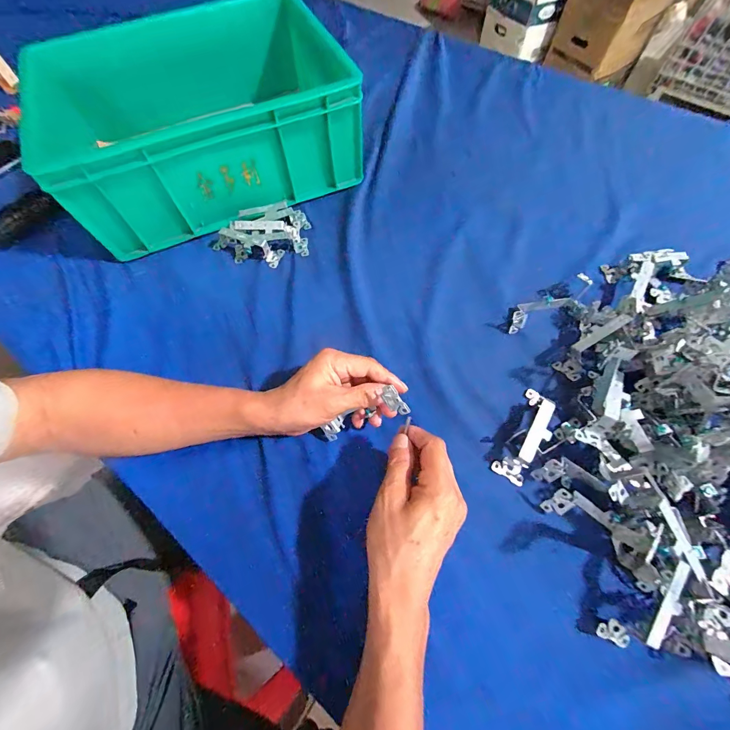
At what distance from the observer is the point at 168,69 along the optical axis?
528 millimetres

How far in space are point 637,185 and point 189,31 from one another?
71.0 centimetres

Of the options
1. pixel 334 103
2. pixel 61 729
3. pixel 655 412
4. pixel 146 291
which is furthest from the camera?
pixel 146 291

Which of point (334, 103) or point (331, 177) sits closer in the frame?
point (334, 103)

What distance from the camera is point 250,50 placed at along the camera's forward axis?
1.802 ft

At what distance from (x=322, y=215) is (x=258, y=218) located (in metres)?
0.105

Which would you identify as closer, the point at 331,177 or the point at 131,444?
the point at 131,444

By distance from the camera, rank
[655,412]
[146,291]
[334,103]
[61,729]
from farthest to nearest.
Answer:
[146,291], [334,103], [655,412], [61,729]

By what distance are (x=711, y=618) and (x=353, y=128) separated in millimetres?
639

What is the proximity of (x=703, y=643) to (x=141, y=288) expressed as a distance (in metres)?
0.705

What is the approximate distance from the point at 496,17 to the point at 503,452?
7.540 feet

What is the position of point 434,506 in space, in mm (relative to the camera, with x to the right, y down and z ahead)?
(53, 107, 255)

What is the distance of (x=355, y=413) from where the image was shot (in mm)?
368

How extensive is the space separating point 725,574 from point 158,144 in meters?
0.684

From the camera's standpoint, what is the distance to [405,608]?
0.770ft

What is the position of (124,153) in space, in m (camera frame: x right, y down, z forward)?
(-0.266, -0.234, 0.373)

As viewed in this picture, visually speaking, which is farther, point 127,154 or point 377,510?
point 127,154

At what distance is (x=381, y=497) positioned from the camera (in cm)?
27.3

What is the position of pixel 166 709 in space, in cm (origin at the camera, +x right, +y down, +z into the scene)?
(-20.8, 36.2, 35.3)

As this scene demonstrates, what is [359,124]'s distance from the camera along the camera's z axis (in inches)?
18.27

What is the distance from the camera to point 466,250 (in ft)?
1.730

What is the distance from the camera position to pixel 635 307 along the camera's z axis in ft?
1.299

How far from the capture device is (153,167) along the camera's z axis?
1.303ft
